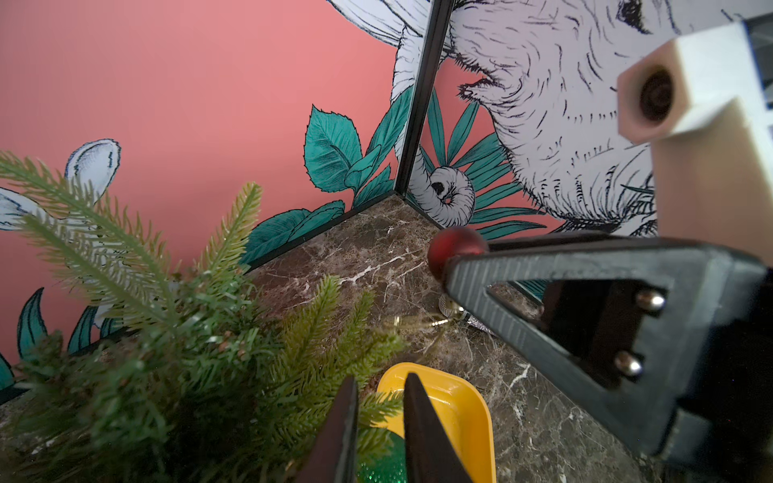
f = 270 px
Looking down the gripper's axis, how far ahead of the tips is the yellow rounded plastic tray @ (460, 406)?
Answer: 200 mm ahead.
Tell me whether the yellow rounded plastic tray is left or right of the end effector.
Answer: I'm going with right.
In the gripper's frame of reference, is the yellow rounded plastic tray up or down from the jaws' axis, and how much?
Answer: 326 mm down in the wrist view.
